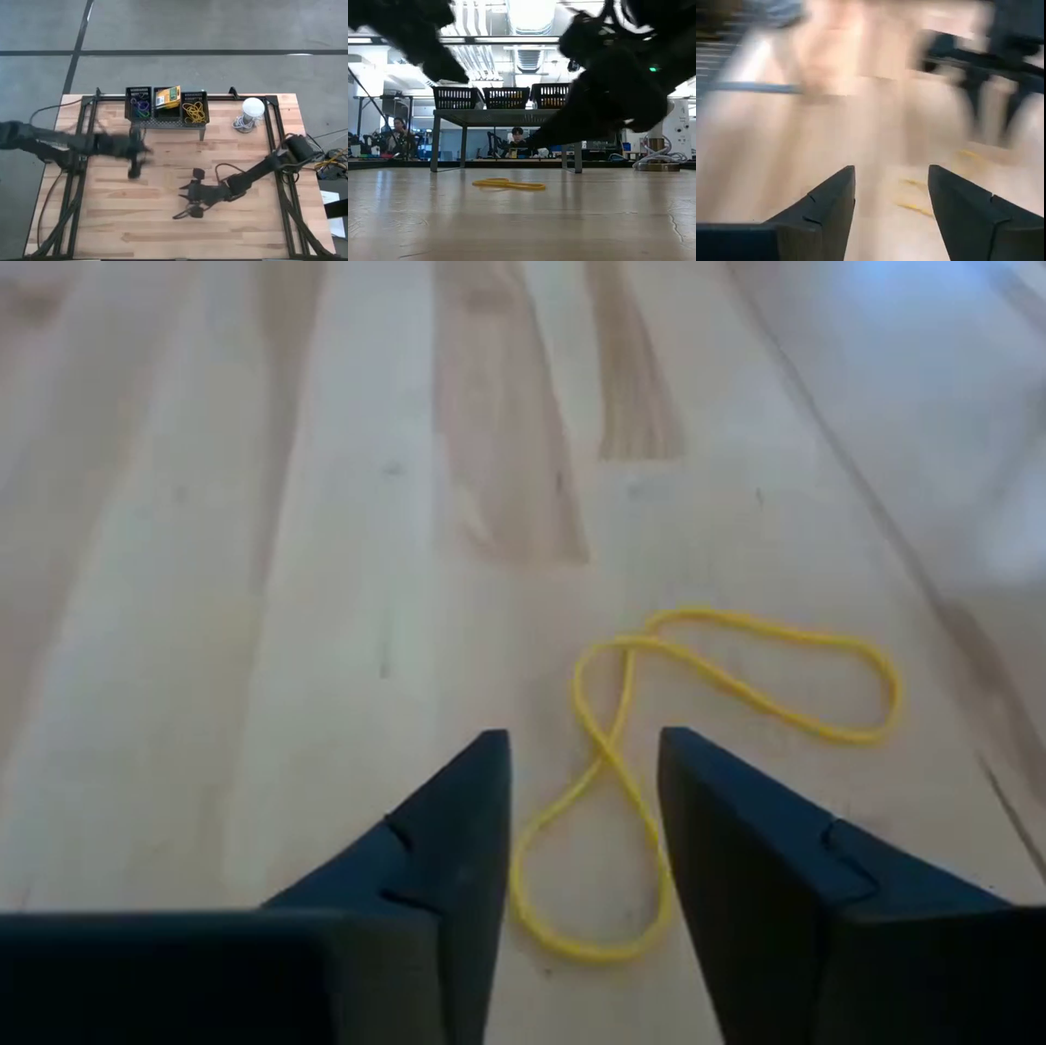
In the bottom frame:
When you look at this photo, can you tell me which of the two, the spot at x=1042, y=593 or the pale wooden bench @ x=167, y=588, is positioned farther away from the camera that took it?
the spot at x=1042, y=593
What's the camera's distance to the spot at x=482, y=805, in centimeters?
7.9 centimeters
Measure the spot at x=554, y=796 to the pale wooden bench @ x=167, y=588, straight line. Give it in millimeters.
112 millimeters
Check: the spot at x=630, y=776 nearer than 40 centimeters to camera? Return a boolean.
true
